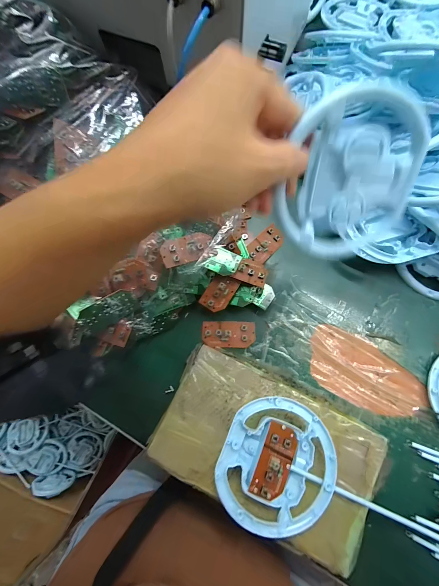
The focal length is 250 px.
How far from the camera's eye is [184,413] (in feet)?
0.813

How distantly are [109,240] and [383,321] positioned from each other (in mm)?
306

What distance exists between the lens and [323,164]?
0.164 metres

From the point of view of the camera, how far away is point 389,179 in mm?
170

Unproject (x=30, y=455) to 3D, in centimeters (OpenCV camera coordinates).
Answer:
(-49.7, 42.9, 65.4)

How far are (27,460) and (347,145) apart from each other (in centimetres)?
93.6

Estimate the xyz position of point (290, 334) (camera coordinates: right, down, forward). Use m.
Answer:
(0.083, 0.048, 0.287)

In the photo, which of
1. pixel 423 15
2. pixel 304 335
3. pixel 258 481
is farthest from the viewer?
pixel 423 15

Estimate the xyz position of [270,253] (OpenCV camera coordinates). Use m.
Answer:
(0.064, -0.050, 0.309)

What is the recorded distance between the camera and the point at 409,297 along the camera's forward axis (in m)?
0.298

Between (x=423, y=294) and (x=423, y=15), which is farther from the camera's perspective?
(x=423, y=15)

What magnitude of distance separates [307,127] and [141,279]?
19.6 centimetres

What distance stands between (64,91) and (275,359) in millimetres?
339

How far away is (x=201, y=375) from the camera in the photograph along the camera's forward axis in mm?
254

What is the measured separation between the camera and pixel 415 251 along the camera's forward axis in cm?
27.1

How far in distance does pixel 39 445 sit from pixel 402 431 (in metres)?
0.826

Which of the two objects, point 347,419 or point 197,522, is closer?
point 347,419

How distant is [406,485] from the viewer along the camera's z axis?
24.9 centimetres

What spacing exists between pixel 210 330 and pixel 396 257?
0.708ft

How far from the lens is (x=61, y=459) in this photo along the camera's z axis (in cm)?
68.4

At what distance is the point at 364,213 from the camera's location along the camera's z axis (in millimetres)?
182

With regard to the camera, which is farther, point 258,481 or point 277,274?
point 277,274

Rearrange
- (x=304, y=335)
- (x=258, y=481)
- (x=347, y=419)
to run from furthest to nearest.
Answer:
(x=304, y=335) > (x=347, y=419) > (x=258, y=481)
